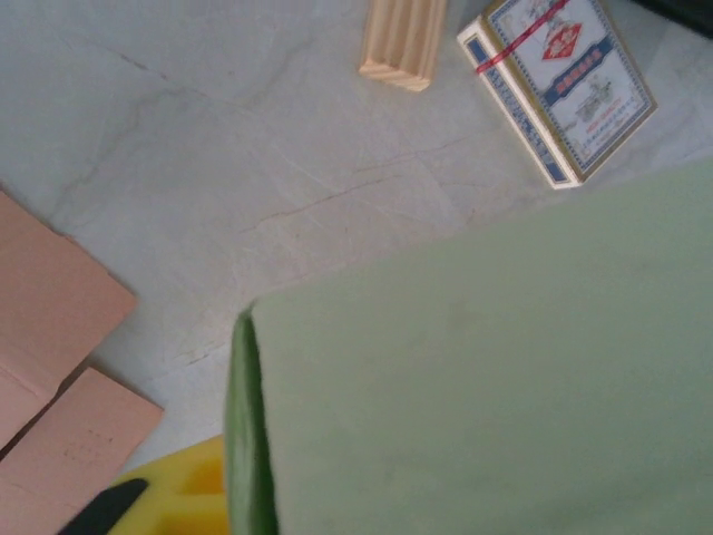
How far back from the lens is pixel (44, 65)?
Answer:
6.0 in
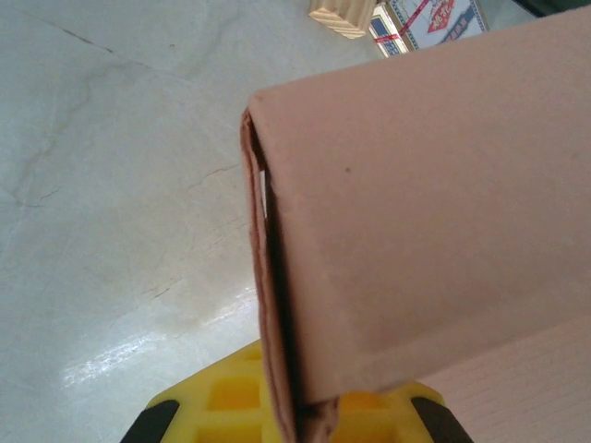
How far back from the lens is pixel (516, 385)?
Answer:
5.6 in
